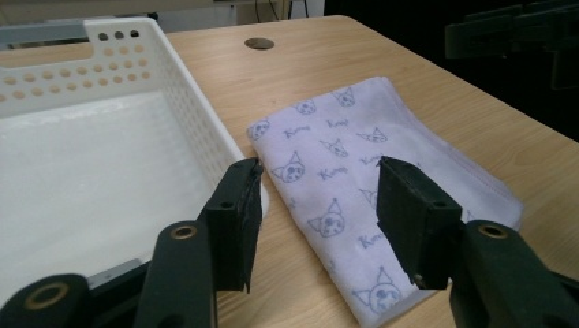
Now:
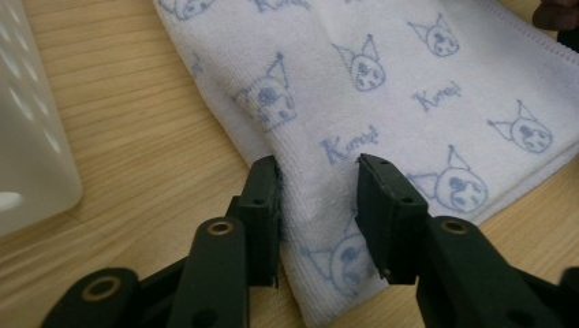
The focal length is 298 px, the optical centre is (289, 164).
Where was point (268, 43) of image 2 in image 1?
[330, 191]
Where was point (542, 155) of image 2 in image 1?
hidden
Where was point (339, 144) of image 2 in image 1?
[368, 239]
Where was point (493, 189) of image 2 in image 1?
hidden
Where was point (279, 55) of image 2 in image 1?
[336, 197]
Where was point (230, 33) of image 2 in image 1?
[311, 187]
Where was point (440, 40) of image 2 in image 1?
hidden
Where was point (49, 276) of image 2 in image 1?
[241, 306]
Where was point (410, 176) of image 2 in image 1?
hidden
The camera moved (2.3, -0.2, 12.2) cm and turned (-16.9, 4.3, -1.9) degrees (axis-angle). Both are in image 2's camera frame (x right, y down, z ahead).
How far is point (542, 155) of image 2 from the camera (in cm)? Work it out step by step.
In image 1: hidden, so can't triangulate
Estimated depth: about 11.8 cm
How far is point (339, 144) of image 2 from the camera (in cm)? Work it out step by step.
In image 1: (368, 239)
Lens distortion: small
Without the rotation = (368, 239) rotated by (16.9, -4.3, 1.9) degrees = (341, 151)
Disparity in y = 151 - 144 = 7 px, too small to triangulate
Estimated depth: about 9.6 cm
